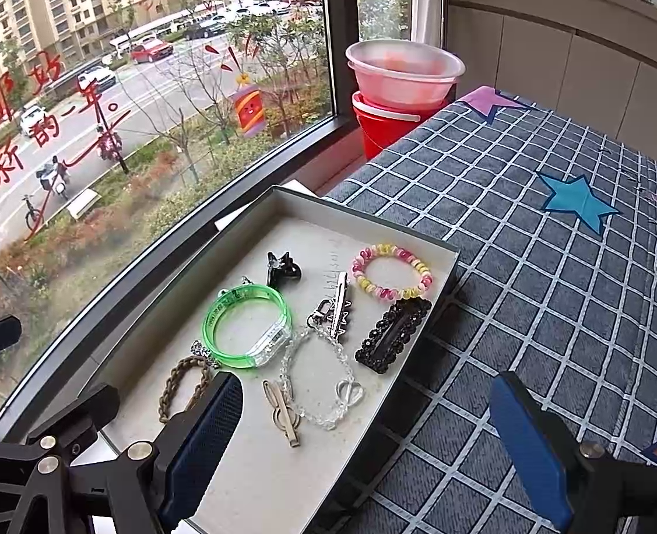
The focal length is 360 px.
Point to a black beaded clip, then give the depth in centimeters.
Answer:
[393,334], 27.5 centimeters

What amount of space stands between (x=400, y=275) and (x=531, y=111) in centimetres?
50.3

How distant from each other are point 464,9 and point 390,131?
28.50 inches

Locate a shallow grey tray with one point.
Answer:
(420, 246)

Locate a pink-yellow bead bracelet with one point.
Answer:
(393, 273)

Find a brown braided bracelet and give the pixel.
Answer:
(184, 386)

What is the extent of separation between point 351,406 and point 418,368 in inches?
2.39

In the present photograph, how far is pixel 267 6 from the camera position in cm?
87.1

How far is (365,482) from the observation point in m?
0.212

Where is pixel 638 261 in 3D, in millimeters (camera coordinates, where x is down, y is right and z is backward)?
(-11, 359, -302)

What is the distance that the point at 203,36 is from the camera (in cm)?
78.0

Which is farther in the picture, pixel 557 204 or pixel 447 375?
pixel 557 204

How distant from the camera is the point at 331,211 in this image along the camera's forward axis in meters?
0.357

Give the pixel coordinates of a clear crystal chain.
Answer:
[318, 380]

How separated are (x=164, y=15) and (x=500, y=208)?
2.878ft

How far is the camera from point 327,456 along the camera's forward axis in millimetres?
224

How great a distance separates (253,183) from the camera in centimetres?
110.2

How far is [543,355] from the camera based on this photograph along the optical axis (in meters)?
0.254

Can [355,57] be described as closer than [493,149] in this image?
No

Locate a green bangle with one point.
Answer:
[245,322]

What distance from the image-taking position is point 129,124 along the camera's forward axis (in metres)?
0.746

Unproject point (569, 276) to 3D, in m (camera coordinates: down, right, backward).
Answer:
(0.008, 0.242, -0.303)

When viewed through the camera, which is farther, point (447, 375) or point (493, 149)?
point (493, 149)
